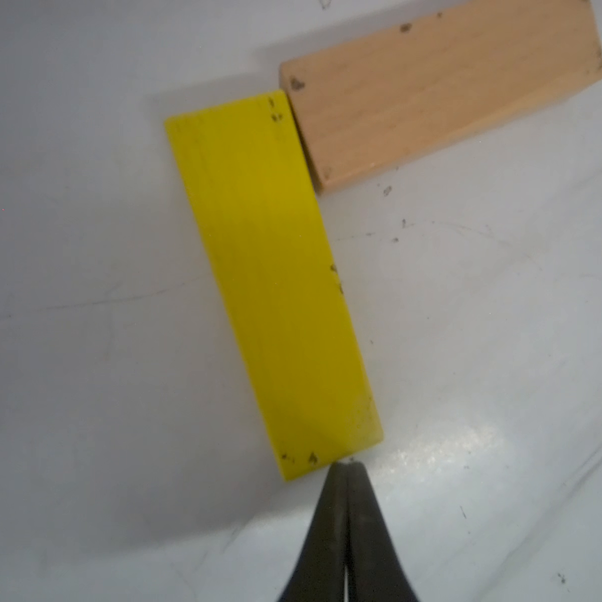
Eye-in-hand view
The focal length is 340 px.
finger alignment to the yellow block seen at <236, 146>:
Left 1 inch / up 3 inches.
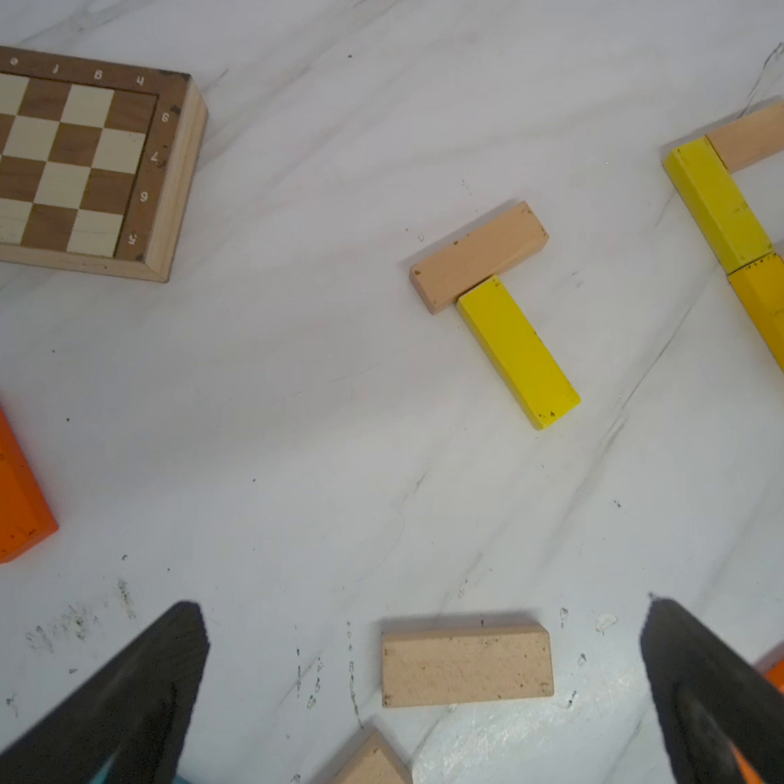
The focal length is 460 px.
finger alignment to the beige plank seen at <444, 667>:
Right 0 inches / down 6 inches.
